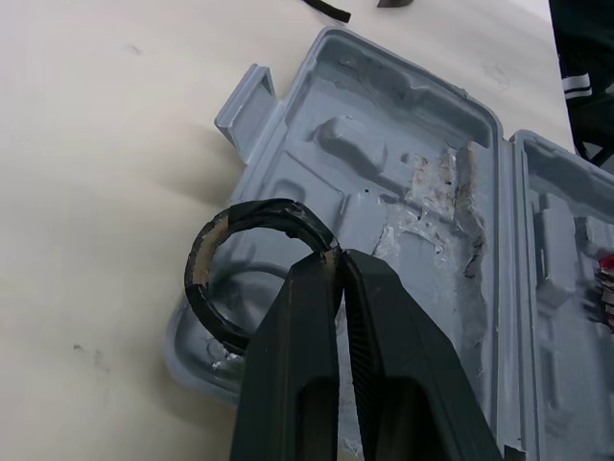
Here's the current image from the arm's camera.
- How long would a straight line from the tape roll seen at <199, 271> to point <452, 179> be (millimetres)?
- approx. 156 millimetres
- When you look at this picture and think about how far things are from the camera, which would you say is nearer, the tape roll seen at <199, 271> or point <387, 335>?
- point <387, 335>
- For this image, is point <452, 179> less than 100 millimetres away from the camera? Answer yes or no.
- no
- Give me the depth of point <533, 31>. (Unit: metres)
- approx. 0.341 metres
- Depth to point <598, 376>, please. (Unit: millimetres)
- approx. 168 millimetres
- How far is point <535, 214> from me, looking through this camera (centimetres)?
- approx. 20.2 centimetres
